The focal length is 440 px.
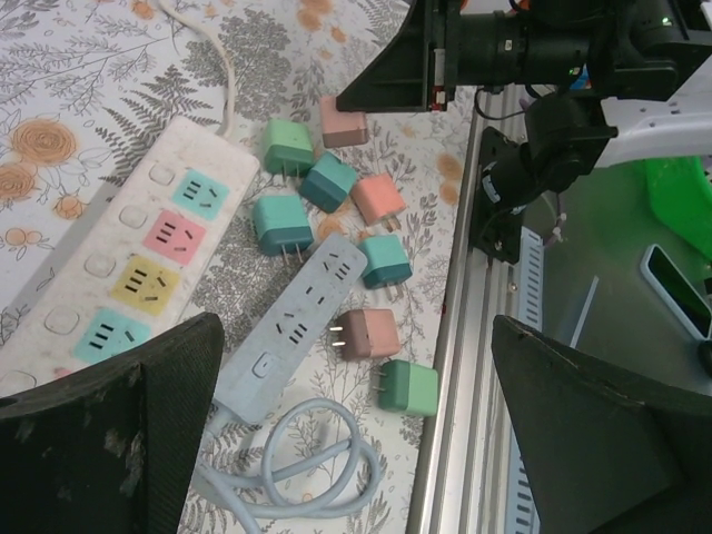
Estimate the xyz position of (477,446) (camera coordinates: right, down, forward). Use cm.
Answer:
(11.9, 16.8, 40.8)

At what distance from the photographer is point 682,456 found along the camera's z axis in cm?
6.1

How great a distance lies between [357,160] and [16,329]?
333 mm

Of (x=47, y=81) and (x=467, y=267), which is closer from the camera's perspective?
(x=47, y=81)

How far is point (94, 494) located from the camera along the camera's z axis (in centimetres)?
7.8

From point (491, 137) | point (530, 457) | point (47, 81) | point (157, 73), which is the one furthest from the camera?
point (491, 137)

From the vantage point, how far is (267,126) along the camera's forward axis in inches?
15.91

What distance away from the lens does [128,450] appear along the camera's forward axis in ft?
0.294

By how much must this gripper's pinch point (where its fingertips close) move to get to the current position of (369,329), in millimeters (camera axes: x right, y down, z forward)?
(14, 33, 217)

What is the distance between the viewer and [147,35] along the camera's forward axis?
404 millimetres

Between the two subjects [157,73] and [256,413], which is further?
[157,73]

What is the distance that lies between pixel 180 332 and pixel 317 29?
1.635 feet

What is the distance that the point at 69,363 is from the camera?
25.8cm

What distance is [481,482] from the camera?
39.6 cm

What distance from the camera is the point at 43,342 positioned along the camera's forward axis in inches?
10.07

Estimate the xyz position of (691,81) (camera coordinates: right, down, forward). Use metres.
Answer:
(0.314, -0.172, 0.399)

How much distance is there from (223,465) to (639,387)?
0.946 ft

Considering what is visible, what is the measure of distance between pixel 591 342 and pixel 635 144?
0.243 m

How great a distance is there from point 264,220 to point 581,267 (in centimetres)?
44.7

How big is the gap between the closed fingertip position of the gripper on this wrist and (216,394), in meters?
0.183

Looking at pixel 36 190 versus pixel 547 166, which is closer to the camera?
pixel 36 190

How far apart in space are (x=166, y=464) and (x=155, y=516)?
0.037 ft

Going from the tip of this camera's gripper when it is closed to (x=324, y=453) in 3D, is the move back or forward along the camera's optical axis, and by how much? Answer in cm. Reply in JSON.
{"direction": "forward", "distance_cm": 15.8}

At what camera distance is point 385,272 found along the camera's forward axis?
39.9 centimetres

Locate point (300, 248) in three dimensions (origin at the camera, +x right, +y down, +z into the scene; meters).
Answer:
(-0.045, -0.017, 0.387)

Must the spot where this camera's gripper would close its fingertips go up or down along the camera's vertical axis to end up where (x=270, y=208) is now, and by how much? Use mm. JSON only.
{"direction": "up", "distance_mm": 69}

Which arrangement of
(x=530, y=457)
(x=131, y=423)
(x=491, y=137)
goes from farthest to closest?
(x=491, y=137) → (x=530, y=457) → (x=131, y=423)
